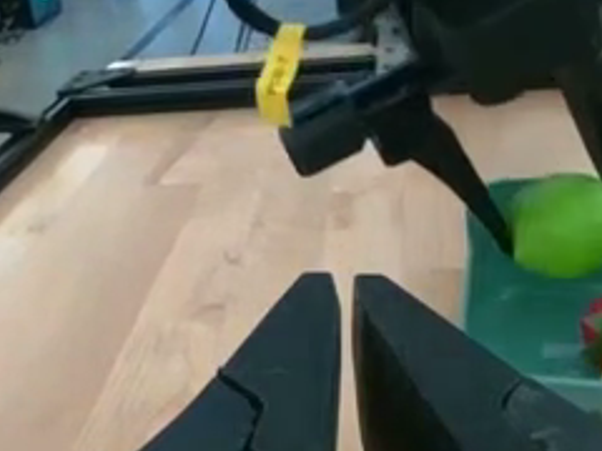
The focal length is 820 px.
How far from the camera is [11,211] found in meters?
0.565

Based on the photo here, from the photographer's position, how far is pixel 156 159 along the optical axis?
622mm

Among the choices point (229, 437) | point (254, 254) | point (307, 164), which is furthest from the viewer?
point (254, 254)

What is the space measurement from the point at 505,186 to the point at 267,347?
30.4 cm

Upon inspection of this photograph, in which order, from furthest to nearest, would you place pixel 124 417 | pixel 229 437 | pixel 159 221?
pixel 159 221
pixel 124 417
pixel 229 437

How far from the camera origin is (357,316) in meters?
0.097

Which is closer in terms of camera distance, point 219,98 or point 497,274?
point 497,274

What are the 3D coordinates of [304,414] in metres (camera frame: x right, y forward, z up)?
(0.000, 0.069, -0.016)

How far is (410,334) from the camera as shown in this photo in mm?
87

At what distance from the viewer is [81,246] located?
507 mm

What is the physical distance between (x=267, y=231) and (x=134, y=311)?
10.2cm

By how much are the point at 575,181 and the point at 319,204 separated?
0.707ft

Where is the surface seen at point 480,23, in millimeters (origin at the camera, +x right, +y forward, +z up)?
(57, 259, 65)

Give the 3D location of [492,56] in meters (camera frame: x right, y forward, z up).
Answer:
(0.063, 0.266, 0.056)

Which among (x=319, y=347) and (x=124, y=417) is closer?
(x=319, y=347)

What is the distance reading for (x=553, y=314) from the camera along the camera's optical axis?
1.249 feet

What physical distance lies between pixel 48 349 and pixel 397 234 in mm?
204

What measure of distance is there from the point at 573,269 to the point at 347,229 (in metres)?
0.177

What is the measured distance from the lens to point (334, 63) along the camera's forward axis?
0.706 metres

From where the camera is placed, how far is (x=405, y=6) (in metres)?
0.294

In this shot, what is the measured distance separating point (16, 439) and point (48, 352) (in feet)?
0.211

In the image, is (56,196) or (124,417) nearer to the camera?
(124,417)

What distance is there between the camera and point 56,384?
38.5 cm
